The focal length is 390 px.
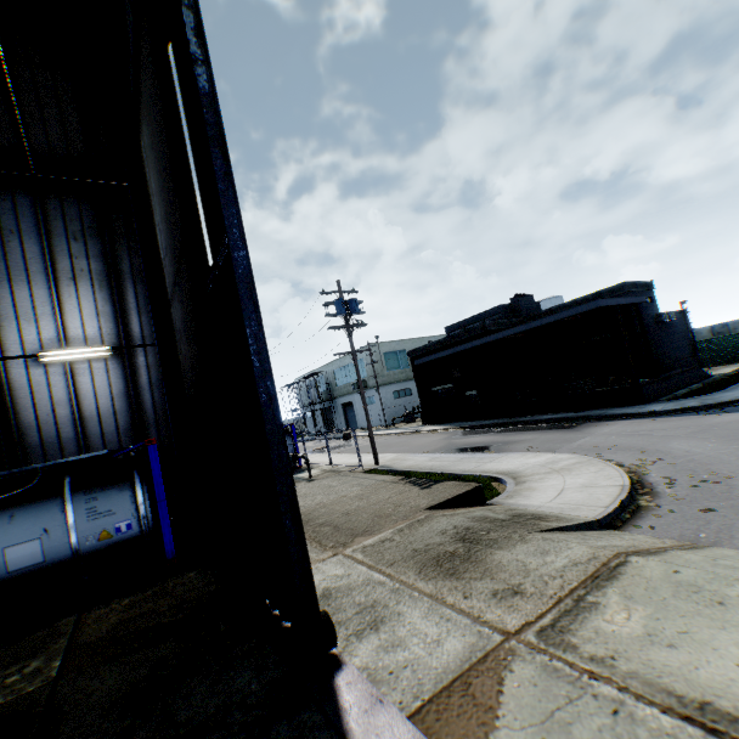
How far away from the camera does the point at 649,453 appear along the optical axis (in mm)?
12046

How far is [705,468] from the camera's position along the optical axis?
9.72 m

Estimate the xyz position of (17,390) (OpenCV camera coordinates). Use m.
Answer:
(-9.80, 0.60, 10.96)

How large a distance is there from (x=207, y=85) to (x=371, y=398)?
44.0 metres

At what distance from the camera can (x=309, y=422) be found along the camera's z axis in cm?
6567

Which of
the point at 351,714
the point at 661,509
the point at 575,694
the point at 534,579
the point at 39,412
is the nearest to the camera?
the point at 575,694

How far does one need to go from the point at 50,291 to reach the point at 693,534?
16.3 m

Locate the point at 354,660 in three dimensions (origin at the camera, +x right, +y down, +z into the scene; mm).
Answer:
(-162, 3227, 4309)

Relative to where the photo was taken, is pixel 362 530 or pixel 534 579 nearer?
pixel 534 579

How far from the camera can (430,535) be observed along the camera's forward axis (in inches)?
294

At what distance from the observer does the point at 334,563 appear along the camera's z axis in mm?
7166

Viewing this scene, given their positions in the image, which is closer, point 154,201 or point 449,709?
point 449,709

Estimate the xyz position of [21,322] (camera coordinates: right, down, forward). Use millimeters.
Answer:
(-9686, -1298, 10941)

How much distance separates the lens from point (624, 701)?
10.1ft

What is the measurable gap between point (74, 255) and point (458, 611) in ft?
44.0

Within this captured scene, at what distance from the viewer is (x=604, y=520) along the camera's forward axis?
7792 mm

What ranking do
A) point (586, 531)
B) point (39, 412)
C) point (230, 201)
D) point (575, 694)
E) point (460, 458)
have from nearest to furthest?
point (575, 694) → point (230, 201) → point (586, 531) → point (39, 412) → point (460, 458)

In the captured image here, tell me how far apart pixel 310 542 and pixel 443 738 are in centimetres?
590

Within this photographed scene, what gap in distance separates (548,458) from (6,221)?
1782 centimetres

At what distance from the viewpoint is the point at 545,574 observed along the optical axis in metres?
5.18

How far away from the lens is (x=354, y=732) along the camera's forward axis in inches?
130

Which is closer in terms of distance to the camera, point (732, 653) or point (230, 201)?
point (732, 653)

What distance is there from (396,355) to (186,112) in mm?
42822
